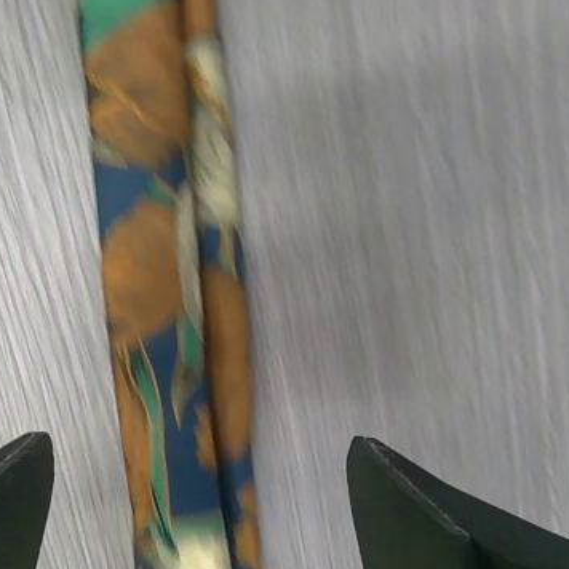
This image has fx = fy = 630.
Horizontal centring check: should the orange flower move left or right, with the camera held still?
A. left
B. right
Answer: B
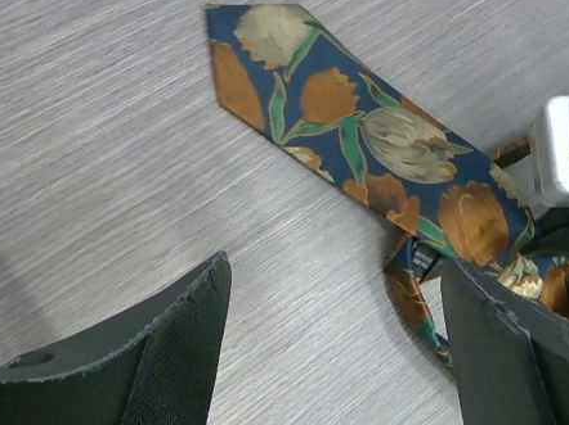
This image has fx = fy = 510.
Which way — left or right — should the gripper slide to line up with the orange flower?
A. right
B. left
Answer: A
